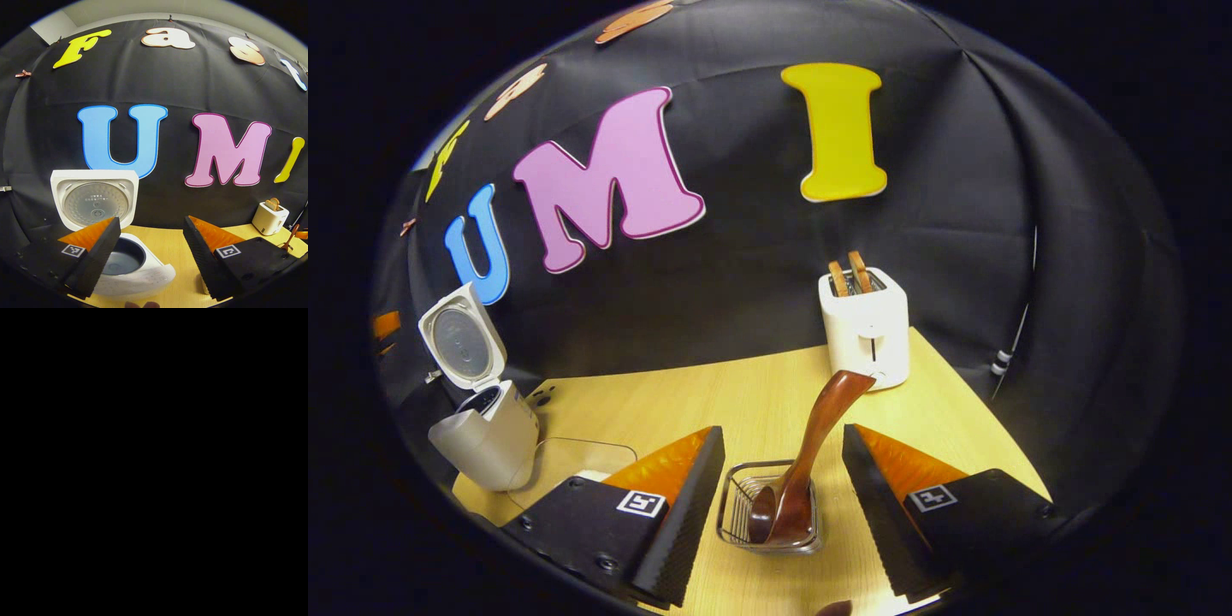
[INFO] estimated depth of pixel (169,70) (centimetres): 41.8
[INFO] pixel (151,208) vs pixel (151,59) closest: pixel (151,59)
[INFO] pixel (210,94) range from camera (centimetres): 42.1
